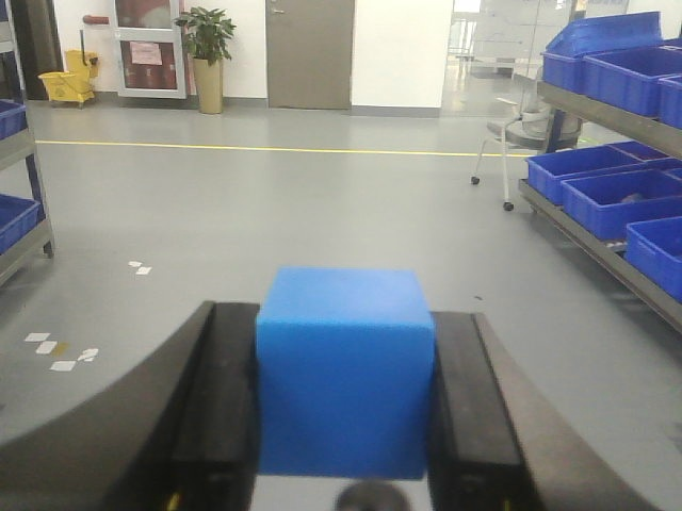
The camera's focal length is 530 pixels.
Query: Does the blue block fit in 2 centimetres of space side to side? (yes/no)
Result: No.
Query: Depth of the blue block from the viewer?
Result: 9.4 centimetres.
